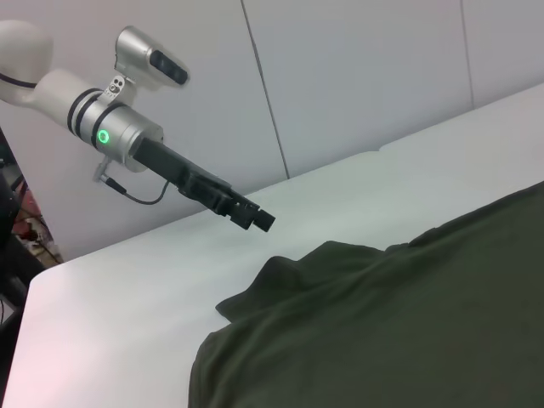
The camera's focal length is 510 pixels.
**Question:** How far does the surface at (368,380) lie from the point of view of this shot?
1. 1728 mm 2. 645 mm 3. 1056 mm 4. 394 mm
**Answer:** 4.

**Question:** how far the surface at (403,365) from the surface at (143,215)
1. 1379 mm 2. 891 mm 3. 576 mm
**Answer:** 3.

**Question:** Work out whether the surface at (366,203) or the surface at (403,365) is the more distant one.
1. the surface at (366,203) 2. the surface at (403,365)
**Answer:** 1.

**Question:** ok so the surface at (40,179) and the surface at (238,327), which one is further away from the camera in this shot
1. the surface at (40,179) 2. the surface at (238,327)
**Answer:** 1.

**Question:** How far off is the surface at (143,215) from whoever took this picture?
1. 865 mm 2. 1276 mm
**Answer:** 1.

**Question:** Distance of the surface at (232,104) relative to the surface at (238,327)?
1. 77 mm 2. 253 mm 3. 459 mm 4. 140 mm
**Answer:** 3.

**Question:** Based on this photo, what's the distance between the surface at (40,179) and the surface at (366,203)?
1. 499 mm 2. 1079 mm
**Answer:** 1.

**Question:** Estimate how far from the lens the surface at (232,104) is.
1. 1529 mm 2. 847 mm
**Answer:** 2.

